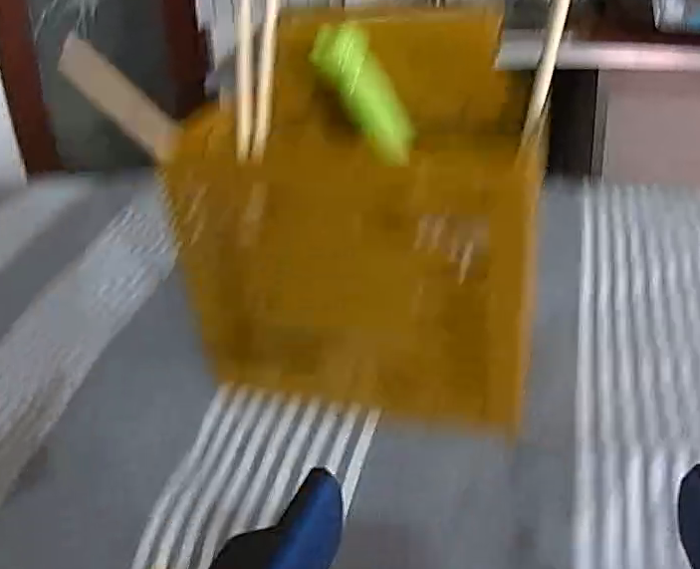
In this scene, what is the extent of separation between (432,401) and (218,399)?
0.11 meters

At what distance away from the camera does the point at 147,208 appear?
0.48 m

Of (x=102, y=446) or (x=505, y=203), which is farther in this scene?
(x=102, y=446)

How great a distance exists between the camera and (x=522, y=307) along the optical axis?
22.0 centimetres

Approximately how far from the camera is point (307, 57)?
271 mm

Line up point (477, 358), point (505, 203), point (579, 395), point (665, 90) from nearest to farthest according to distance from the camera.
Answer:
1. point (505, 203)
2. point (477, 358)
3. point (579, 395)
4. point (665, 90)

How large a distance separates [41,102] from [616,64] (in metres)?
1.47

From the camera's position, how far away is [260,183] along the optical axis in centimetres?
22.8

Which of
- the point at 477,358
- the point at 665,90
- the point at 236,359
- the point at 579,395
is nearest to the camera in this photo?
the point at 477,358

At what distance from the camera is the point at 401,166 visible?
0.20 m

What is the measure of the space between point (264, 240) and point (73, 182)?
412 millimetres

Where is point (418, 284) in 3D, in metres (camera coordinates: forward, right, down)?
(0.228, 0.026, 0.000)

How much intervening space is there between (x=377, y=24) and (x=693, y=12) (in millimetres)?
871

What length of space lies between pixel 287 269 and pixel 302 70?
97mm

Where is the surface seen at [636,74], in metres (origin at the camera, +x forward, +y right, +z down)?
(0.887, 0.453, -0.355)

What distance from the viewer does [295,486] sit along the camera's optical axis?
0.808 ft

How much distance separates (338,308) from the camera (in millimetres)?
248

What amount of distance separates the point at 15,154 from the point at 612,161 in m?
1.59

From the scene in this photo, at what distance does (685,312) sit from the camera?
295 mm

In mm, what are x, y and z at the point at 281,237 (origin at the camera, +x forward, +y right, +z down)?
(239, -27, -18)

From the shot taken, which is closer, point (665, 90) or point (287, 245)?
point (287, 245)

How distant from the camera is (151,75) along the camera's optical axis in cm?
148.3

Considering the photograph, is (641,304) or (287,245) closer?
(287,245)
